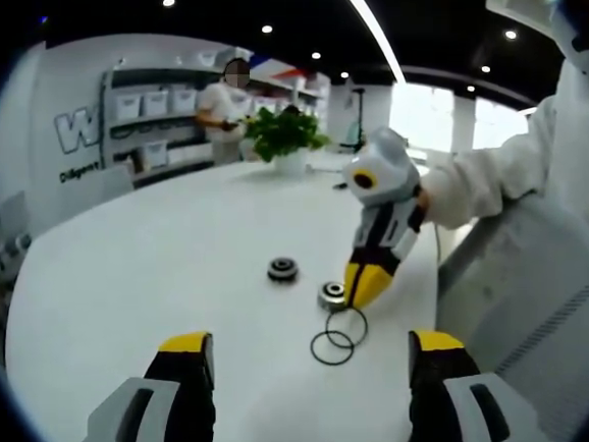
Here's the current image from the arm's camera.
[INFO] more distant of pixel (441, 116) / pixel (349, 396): pixel (441, 116)
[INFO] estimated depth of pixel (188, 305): 9 in
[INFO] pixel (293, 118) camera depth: 32 in
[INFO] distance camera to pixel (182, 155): 88 in
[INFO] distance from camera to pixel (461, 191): 9 in
